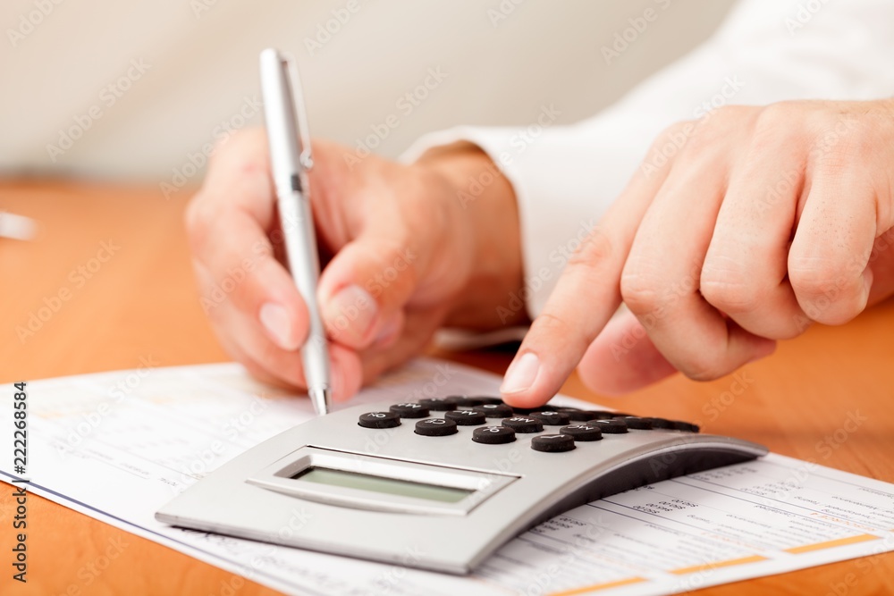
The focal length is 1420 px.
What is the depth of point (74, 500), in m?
0.36
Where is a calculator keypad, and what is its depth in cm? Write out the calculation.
Location: (516, 422)
Endpoints: (360, 416), (698, 430)
Size in pixels = √((698 - 360)² + (430 - 416)²) = 338 px
Actual size ≈ 8.9 cm
Depth = focal length × actual size / size in pixels = 1420 × 8.9 / 338 = 37.4 cm
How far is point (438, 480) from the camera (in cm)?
34.1
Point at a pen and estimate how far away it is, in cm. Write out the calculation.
Location: (295, 205)
Endpoints: (271, 47), (322, 412)
Size in pixels = √((322 - 271)² + (412 - 47)²) = 369 px
Actual size ≈ 12.7 cm
Depth = focal length × actual size / size in pixels = 1420 × 12.7 / 369 = 48.9 cm
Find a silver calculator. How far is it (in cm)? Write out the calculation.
Location: (437, 476)
Endpoints: (156, 516), (759, 445)
Size in pixels = √((759 - 156)² + (516 - 445)²) = 607 px
Actual size ≈ 14.8 cm
Depth = focal length × actual size / size in pixels = 1420 × 14.8 / 607 = 34.6 cm
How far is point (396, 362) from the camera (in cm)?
51.7
